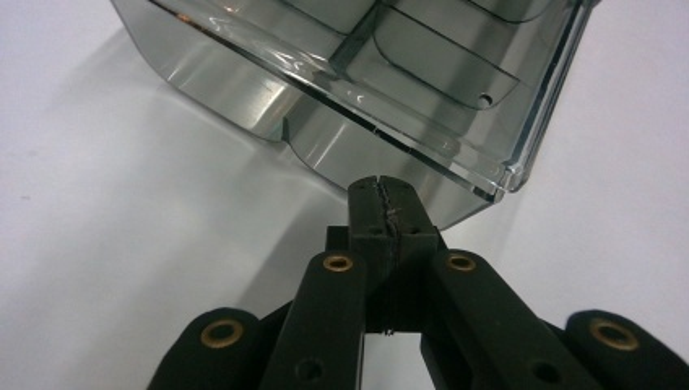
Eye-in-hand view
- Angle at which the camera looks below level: 68°
